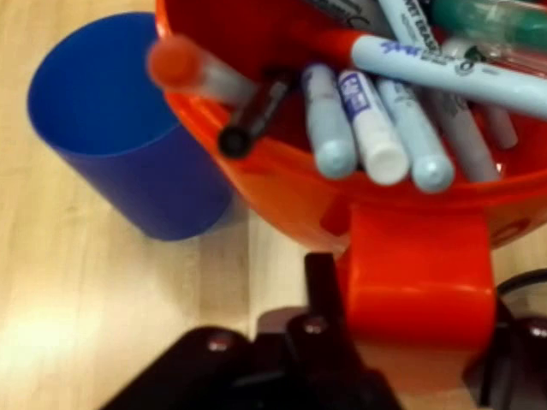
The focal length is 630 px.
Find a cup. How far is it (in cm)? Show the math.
Position in the image: (104, 121)
Endpoints: (75, 31), (169, 240)
Size in pixels = sqrt((169 - 75)^2 + (240 - 31)^2) = 229 px
Actual size: about 11.2 cm
Distance = focal length * actual size / size in pixels = 630 * 11.2 / 229 = 30.8 cm
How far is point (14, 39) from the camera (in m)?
0.446
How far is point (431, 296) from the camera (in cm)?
12.9
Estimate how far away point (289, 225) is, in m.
0.171
